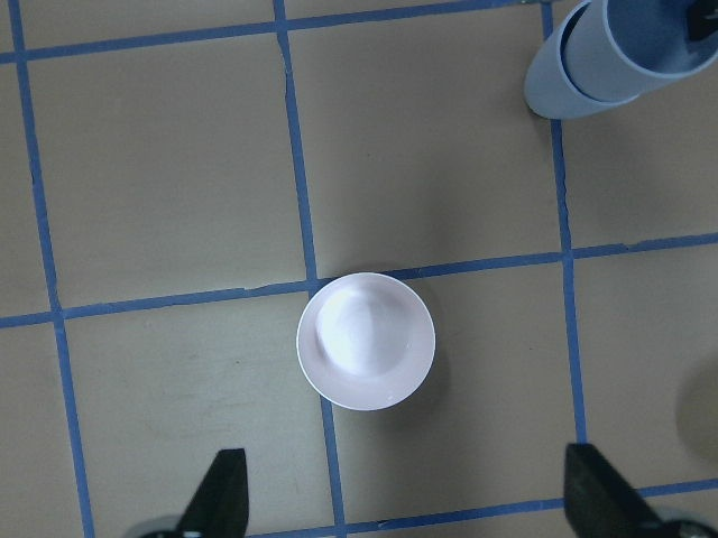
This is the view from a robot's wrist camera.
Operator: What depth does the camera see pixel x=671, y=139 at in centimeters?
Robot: 48.6
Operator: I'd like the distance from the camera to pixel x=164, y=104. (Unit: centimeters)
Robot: 47.8
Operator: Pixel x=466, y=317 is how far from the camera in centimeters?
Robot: 49.2
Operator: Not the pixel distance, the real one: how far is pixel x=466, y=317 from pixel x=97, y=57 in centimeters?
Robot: 41.7
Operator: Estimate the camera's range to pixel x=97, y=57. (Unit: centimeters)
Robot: 47.4
